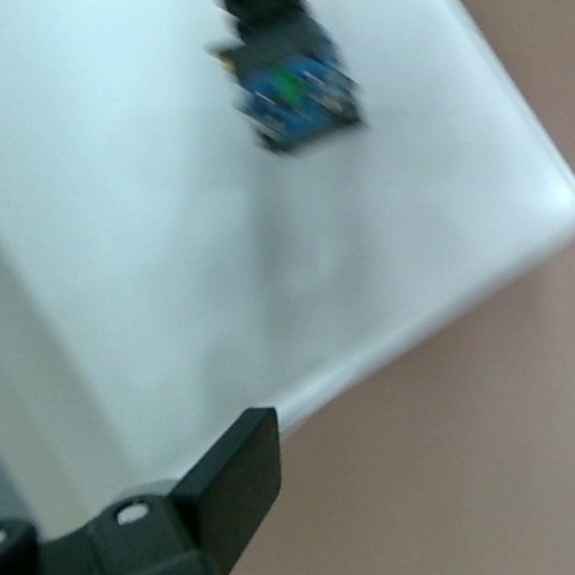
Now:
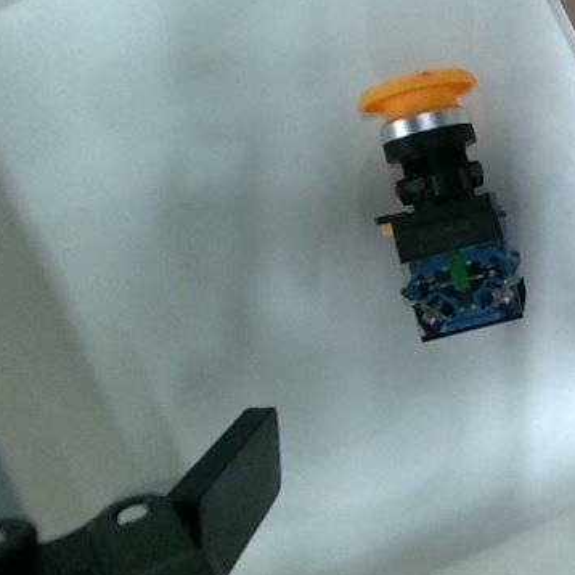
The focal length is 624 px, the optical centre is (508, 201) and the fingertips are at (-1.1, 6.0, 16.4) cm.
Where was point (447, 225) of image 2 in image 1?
[270, 45]
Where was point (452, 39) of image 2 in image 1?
out of view
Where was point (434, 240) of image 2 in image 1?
[261, 59]
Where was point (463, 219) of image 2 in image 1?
[283, 38]
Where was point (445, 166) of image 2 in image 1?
out of view
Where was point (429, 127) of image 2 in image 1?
out of view
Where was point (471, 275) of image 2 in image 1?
[300, 89]
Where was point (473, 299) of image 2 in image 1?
[306, 111]
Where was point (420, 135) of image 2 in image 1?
out of view
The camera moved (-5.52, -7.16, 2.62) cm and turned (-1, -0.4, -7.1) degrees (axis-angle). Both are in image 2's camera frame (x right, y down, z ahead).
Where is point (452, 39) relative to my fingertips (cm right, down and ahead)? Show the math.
Match in image 1: out of view, so can't triangulate
Depth by eye: about 22.9 cm
Right of the camera = (x - centre x) * depth / focal length = (452 - 508) * 22.9 / 624 = -2.1 cm
Down from the camera = (y - centre y) * depth / focal length = (39 - 201) * 22.9 / 624 = -5.9 cm
From the fingertips = (right, down, depth) - fingertips = (-2.1, -5.9, 22.9) - (-1.1, 6.0, 16.4) = (-1.0, -11.9, 6.5) cm
Between the fingers? no
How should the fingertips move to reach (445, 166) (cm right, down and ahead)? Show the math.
Match in image 1: out of view, so can't triangulate
Depth by eye: about 20.4 cm
Right of the camera = (x - centre x) * depth / focal length = (445 - 508) * 20.4 / 624 = -2.1 cm
Down from the camera = (y - centre y) * depth / focal length = (166 - 201) * 20.4 / 624 = -1.1 cm
From the fingertips = (right, down, depth) - fingertips = (-2.1, -1.1, 20.4) - (-1.1, 6.0, 16.4) = (-1.0, -7.1, 4.0) cm
Between the fingers? no
